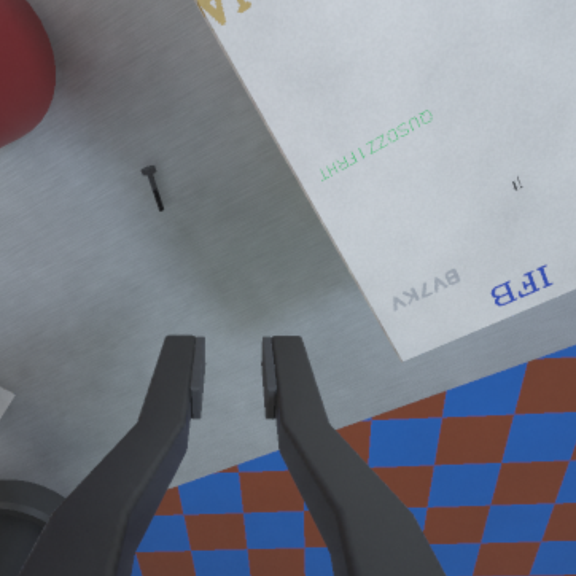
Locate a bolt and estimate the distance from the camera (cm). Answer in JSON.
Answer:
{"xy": [150, 175], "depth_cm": 21.0}

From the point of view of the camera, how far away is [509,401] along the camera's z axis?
0.32 meters

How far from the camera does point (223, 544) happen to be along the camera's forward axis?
0.38 meters

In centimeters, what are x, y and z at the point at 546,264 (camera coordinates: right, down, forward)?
(7.8, -0.8, 15.0)

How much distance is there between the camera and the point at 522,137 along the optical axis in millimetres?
128

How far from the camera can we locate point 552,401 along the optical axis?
1.041 ft

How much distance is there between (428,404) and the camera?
1.022 ft

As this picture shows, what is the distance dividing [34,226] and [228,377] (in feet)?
0.47

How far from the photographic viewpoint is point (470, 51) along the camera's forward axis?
0.376ft

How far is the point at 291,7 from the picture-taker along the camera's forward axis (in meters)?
0.10

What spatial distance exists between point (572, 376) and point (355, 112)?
261 mm

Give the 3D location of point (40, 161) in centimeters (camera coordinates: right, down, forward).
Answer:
(-12.3, -6.3, 20.6)

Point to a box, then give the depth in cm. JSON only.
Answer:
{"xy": [441, 27], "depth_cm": 11.1}

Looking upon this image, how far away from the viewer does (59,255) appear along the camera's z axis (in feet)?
0.77
